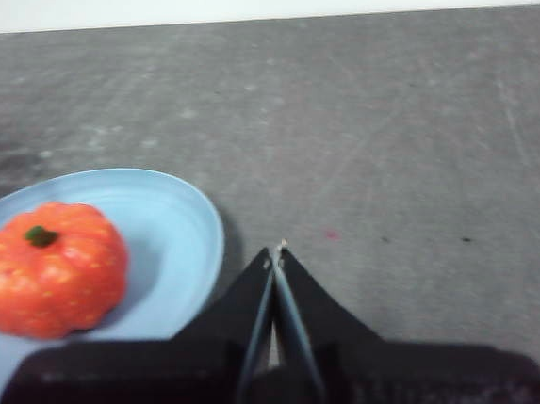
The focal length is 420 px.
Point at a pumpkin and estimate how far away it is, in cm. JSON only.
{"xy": [50, 267], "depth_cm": 22.1}
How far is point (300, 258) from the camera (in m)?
0.285
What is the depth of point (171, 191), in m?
0.327
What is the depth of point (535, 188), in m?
0.320
